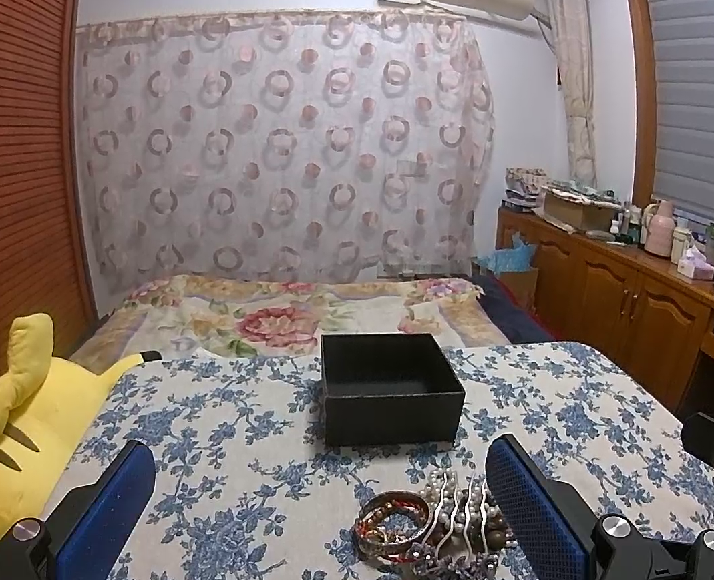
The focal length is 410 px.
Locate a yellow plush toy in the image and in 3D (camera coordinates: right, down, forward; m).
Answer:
(11,440), at (-0.489, 0.204, 0.400)

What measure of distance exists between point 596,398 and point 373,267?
6.415ft

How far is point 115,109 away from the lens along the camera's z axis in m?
1.78

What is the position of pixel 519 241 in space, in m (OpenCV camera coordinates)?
(0.907, -0.282, 2.163)

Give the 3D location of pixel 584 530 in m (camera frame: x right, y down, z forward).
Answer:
(0.048, 0.048, 0.064)

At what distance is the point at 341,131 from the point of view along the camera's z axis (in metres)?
2.10

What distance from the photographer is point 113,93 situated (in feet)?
5.73

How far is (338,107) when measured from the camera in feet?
6.72

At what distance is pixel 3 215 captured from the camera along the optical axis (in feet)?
2.28

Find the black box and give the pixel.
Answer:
[391, 388]

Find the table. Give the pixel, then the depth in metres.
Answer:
[215,472], 0.317 metres

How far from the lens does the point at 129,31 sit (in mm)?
1650

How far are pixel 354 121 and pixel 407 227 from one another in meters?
0.67

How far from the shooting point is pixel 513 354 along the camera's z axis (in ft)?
1.80

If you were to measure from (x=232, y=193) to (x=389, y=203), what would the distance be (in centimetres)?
86.1

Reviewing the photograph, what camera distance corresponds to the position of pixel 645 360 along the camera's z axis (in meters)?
1.29

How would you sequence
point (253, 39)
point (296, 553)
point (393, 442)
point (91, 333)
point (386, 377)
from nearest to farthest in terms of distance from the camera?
point (296, 553), point (393, 442), point (386, 377), point (91, 333), point (253, 39)

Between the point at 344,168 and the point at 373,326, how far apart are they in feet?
3.85

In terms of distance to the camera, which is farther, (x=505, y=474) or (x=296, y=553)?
(x=296, y=553)

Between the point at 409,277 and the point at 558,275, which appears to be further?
the point at 409,277
